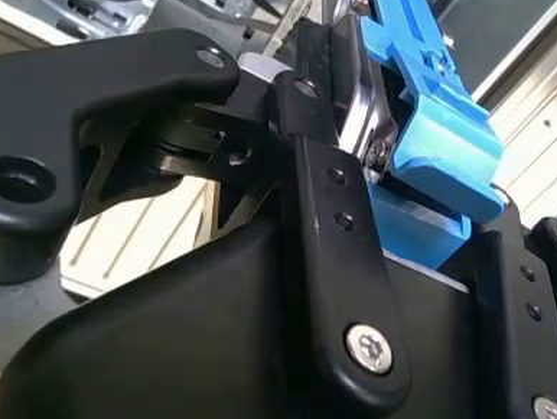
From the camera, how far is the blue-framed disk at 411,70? 12.7 centimeters
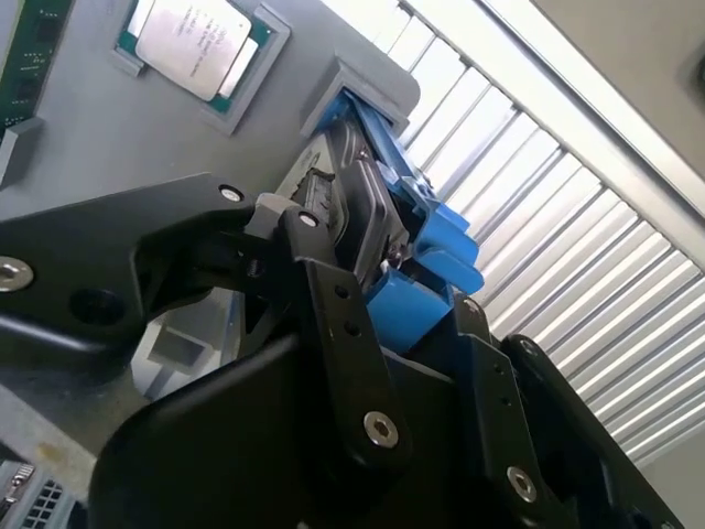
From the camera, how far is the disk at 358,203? 14.5 centimeters
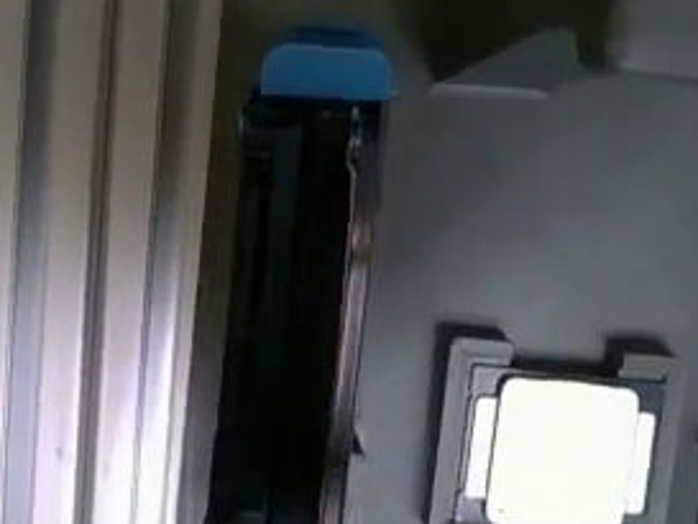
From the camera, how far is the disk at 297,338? 15.5 centimeters
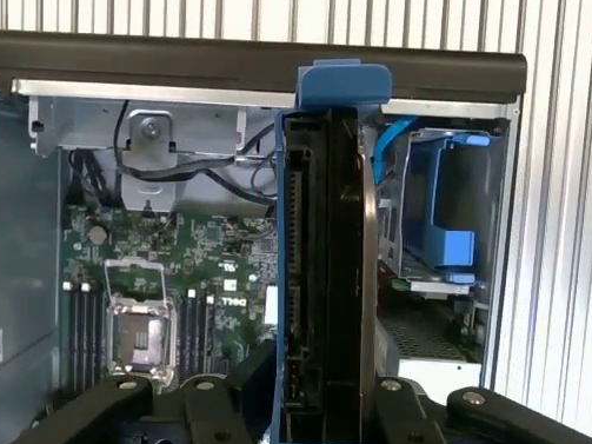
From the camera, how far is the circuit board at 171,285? 49.5 centimeters
